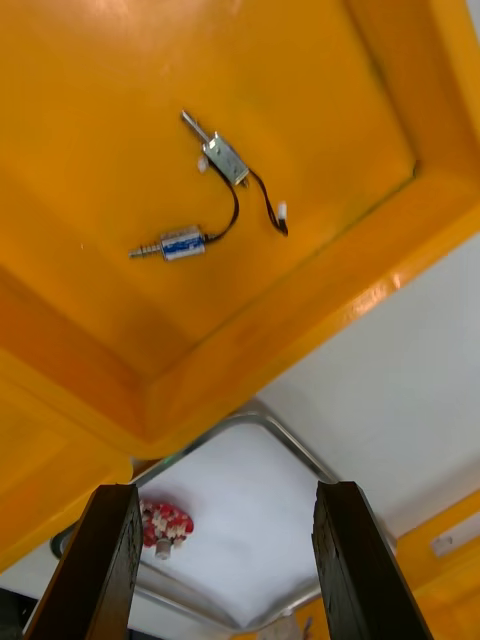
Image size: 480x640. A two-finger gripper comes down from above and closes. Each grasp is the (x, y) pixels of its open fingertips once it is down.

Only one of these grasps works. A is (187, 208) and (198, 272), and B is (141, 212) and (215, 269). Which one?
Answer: A

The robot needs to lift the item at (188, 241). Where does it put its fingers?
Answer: [[138, 263], [223, 220]]

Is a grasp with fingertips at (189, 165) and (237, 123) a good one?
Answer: Yes

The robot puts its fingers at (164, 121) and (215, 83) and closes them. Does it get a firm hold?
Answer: No

